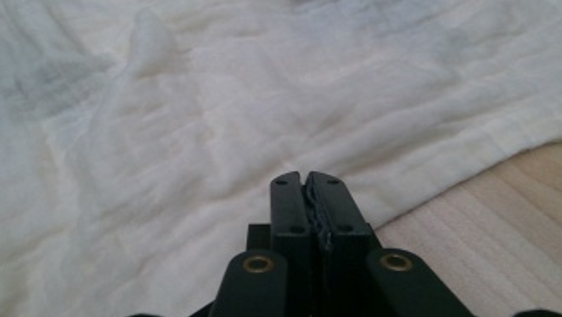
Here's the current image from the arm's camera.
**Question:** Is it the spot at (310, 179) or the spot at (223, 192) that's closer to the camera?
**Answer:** The spot at (310, 179)

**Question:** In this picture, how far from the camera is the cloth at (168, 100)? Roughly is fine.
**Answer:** Approx. 6 inches

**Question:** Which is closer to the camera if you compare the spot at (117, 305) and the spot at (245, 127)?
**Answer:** The spot at (117, 305)

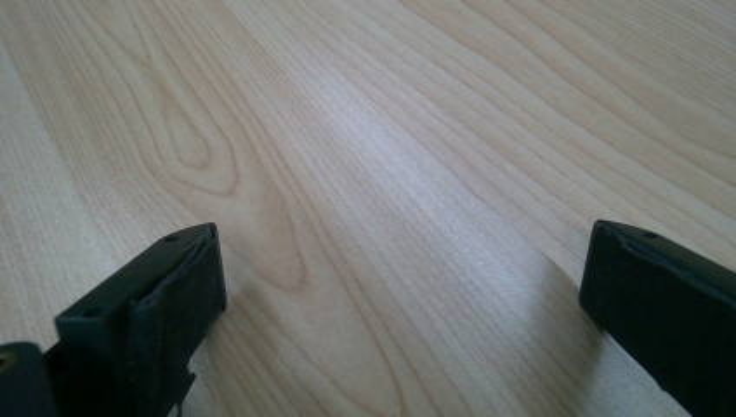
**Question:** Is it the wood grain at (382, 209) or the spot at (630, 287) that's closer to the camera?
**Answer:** The spot at (630, 287)

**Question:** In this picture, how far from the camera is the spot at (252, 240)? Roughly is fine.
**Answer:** Approx. 4 inches

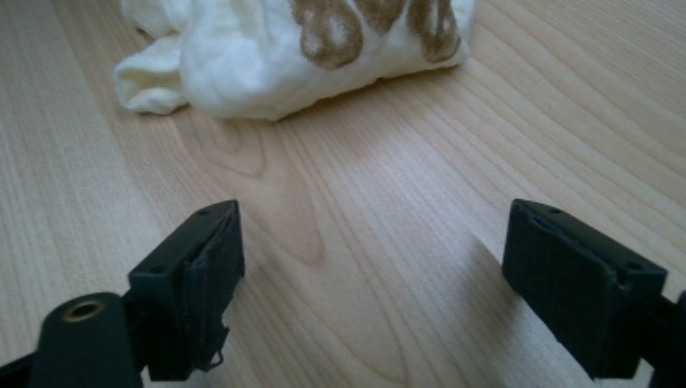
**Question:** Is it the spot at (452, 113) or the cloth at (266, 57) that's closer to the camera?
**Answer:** The cloth at (266, 57)

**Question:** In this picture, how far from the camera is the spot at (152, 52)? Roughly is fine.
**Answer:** Approx. 5 inches

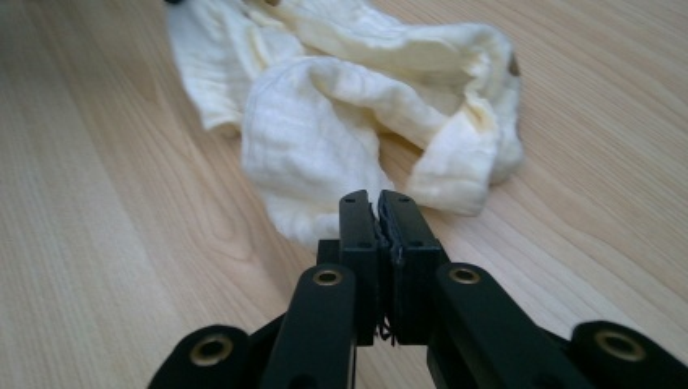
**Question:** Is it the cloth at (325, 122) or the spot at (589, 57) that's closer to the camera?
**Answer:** The cloth at (325, 122)

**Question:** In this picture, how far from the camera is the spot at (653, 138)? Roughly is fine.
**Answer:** Approx. 7 inches

